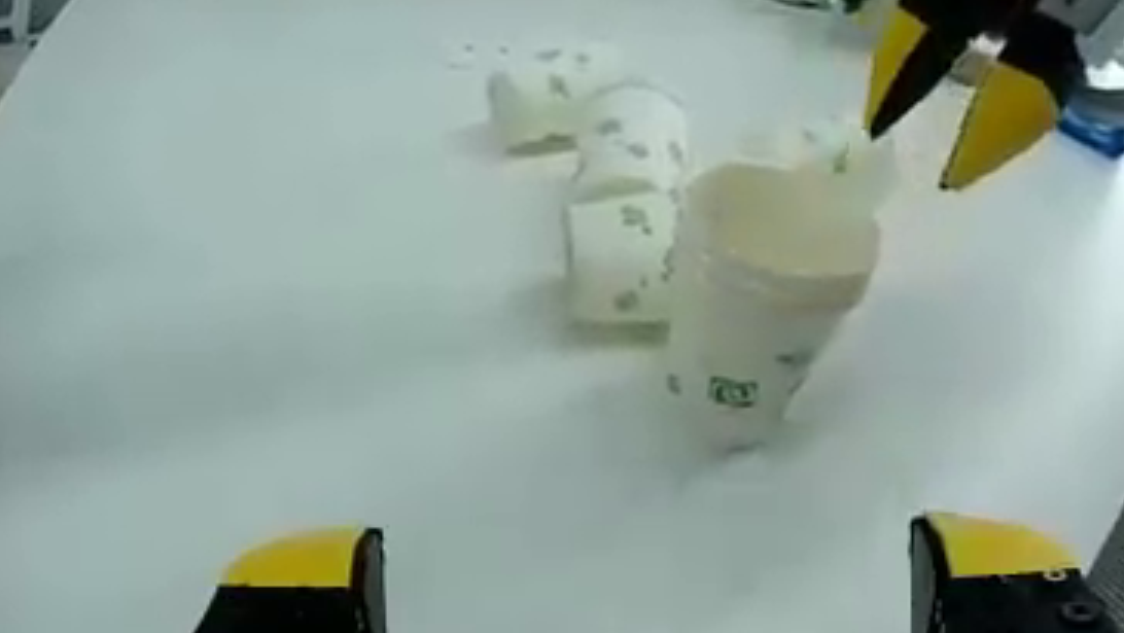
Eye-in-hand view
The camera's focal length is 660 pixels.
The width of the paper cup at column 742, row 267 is 6.1 cm.
